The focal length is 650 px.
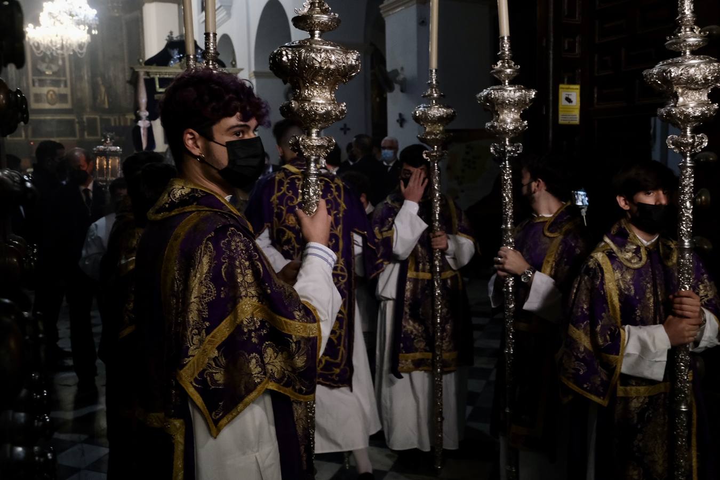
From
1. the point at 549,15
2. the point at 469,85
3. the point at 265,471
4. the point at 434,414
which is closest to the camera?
the point at 265,471

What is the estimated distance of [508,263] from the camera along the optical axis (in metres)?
2.76

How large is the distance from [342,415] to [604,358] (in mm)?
1489

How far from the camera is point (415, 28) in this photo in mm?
8422

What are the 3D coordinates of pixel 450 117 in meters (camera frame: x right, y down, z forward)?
(0.44, -0.60, 3.19)

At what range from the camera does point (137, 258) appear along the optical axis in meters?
1.79

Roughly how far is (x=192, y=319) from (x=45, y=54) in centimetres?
2394

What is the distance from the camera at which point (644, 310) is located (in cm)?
246

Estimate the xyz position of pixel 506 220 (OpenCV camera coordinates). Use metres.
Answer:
(0.60, -0.08, 2.67)

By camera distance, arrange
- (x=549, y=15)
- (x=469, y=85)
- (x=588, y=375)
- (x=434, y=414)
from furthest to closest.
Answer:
(x=469, y=85) > (x=549, y=15) > (x=434, y=414) > (x=588, y=375)

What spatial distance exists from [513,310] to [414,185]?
116 centimetres

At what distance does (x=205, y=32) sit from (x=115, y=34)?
76.0 feet

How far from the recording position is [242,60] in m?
15.1

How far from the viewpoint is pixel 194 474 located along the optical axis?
1.60m

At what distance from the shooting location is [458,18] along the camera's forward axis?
878cm

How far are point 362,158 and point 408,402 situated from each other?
4.71 metres

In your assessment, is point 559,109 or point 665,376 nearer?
point 665,376

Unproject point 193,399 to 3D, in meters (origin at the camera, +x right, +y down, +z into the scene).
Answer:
(-0.40, 0.38, 1.56)

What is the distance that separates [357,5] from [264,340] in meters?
9.81

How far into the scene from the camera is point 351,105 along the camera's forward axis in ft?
37.1

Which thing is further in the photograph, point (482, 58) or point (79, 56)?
point (79, 56)

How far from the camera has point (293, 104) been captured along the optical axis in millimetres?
1781

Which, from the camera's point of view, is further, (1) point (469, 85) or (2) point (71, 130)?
(2) point (71, 130)
